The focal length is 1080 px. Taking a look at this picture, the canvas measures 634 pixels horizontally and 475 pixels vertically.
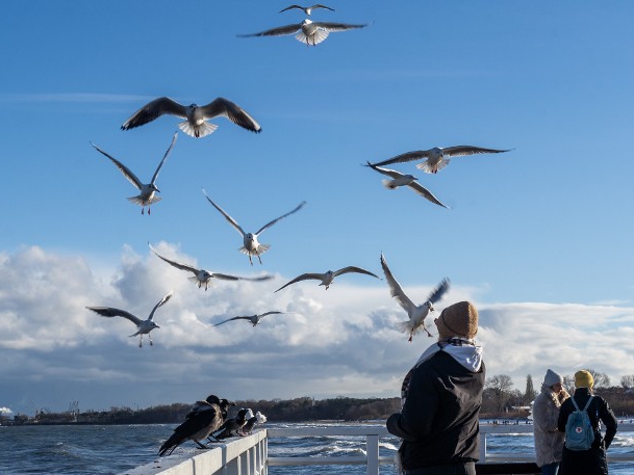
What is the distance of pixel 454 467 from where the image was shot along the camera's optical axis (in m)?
4.82

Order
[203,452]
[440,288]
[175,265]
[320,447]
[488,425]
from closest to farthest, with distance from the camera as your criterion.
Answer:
[203,452], [488,425], [440,288], [175,265], [320,447]

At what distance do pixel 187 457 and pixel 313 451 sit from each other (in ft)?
118

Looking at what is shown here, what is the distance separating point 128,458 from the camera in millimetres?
47402

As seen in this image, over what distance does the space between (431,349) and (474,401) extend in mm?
324

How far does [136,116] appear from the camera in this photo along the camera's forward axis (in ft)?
56.5

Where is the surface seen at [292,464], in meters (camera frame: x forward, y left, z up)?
(10.58, 0.24, -2.22)

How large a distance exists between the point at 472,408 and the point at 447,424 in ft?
0.58

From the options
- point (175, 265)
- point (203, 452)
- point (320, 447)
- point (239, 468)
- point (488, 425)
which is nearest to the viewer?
point (203, 452)

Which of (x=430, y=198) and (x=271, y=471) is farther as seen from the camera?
(x=271, y=471)

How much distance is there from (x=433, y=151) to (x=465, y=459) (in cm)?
1332

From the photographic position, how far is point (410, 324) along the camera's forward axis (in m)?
18.3

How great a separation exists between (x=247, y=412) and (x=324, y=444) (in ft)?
120

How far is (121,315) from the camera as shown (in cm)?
1966

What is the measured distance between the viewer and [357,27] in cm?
1866

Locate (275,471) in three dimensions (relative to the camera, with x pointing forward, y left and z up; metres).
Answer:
(26.14, 1.00, -5.65)

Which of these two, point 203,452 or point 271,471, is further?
point 271,471

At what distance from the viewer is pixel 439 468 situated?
15.7ft

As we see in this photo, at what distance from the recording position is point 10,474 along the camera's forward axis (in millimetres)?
40732

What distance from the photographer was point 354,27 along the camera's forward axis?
18.7 meters

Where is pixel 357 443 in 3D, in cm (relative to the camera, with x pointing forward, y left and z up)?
(5095, -191, -969)

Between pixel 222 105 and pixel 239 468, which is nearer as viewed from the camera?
pixel 239 468

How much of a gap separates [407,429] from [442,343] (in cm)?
41
